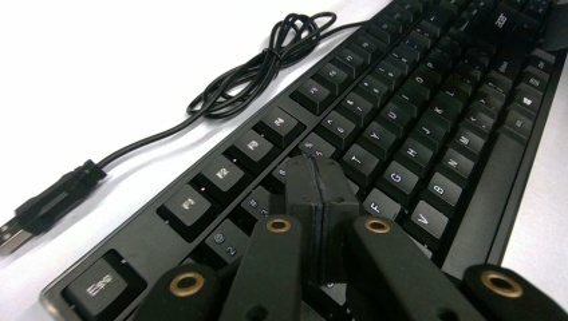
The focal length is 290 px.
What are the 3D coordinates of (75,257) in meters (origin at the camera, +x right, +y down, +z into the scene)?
(-0.084, 0.039, 0.117)

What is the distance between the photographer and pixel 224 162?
125mm

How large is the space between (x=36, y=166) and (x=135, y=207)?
0.053 metres

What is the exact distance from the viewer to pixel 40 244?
11.8cm

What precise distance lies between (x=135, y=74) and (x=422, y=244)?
7.07 inches

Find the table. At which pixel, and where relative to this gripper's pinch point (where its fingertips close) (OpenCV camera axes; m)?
(213, 40), offset (-0.058, -0.091, 0.087)

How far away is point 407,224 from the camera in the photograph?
0.403ft

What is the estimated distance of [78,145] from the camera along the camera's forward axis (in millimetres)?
144

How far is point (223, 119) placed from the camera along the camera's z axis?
0.538 ft

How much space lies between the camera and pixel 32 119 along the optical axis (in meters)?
0.149

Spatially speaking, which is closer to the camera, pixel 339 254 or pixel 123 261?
pixel 339 254

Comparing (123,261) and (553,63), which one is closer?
(123,261)

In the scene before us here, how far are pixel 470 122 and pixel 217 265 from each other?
0.494ft

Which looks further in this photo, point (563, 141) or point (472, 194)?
point (563, 141)

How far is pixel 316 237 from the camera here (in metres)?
0.079

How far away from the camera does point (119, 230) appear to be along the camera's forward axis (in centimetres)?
10.8

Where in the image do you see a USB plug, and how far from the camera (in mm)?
(42,216), 116 mm

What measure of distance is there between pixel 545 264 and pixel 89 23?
0.301 metres

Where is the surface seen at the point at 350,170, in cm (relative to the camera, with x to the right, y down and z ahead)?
(3.0, 0.5, 13.3)
